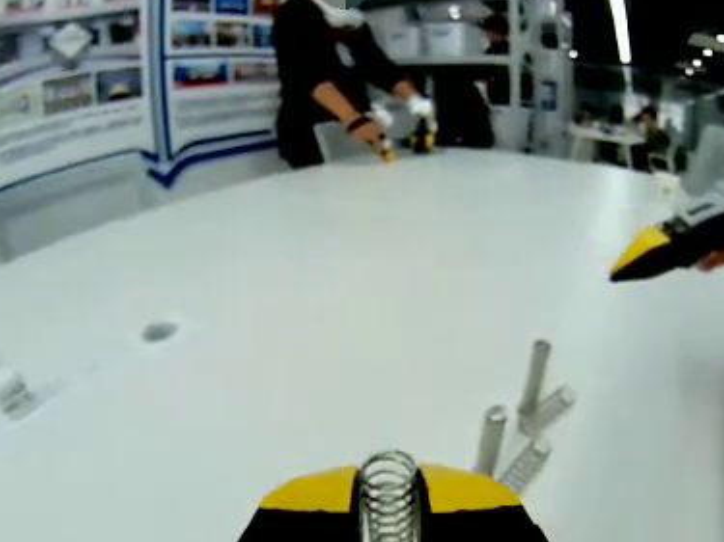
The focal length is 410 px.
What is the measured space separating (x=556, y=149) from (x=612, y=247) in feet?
9.467

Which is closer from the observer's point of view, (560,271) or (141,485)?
(141,485)

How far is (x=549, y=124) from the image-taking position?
2876 mm

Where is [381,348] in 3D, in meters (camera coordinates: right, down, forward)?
(0.016, 0.066, 0.348)

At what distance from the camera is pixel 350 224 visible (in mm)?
686

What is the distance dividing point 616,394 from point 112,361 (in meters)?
0.435

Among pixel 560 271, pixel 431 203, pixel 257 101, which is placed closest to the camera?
pixel 560 271

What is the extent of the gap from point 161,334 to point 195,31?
2.131 meters

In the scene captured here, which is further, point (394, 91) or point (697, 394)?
point (394, 91)

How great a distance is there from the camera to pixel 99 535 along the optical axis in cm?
16.5

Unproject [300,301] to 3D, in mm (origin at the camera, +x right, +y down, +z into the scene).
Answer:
(-66, 33, 431)

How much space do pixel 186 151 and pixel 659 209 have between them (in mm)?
2154

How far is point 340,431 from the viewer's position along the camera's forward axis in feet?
0.844

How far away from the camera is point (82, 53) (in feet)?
4.555

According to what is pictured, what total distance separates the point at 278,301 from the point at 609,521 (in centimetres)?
36.6

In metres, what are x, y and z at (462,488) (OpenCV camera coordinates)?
(0.023, 0.052, 0.085)

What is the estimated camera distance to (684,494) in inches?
6.46

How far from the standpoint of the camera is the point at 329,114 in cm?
140.1

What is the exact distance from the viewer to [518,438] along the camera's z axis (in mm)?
238

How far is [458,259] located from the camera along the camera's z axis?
0.525 m

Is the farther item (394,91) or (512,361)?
(394,91)

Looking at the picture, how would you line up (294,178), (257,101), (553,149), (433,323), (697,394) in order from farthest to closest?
(553,149), (257,101), (294,178), (433,323), (697,394)

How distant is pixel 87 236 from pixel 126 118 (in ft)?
4.334
